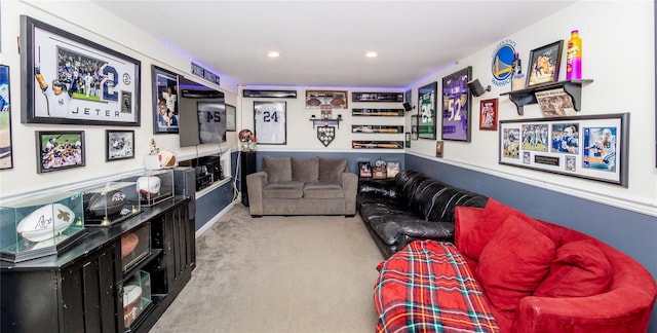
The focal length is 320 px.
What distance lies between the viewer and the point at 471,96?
136 inches

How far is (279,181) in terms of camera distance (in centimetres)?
555

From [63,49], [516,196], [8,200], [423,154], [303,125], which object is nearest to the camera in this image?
[8,200]

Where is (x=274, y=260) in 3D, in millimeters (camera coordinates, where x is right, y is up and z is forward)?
(-560, -977, 3354)

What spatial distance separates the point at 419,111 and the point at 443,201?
2.36m

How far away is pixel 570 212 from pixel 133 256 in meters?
2.94

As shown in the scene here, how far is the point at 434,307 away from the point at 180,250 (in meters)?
2.07

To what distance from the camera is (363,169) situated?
20.3ft

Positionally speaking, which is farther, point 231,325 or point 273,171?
point 273,171

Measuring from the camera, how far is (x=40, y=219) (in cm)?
154

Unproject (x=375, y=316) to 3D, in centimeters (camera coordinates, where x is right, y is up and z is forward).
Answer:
(34, -109, 235)

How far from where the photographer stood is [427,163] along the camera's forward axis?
4.93 meters

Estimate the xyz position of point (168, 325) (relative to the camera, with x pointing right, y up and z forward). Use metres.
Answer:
(-1.11, -1.10, 2.24)

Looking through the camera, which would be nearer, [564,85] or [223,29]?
[564,85]

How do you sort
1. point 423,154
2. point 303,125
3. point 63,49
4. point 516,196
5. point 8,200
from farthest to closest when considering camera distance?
point 303,125
point 423,154
point 516,196
point 63,49
point 8,200

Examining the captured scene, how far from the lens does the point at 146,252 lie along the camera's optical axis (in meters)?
2.34

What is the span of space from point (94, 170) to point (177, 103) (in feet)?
4.62

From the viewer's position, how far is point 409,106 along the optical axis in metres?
5.72

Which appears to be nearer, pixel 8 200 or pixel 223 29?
pixel 8 200

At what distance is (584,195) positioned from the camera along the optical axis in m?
2.04

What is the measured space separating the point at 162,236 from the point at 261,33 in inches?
73.7

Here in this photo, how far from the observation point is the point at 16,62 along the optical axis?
5.62ft

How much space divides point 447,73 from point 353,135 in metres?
2.46
